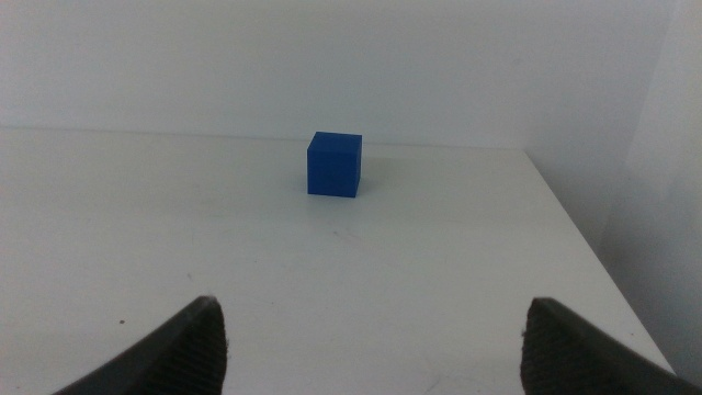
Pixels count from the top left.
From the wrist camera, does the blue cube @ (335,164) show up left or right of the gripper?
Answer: left
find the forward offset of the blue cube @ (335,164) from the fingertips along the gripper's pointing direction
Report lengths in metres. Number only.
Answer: 0.370
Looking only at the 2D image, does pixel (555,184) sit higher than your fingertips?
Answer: yes
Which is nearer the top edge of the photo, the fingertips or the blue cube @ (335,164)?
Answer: the blue cube @ (335,164)
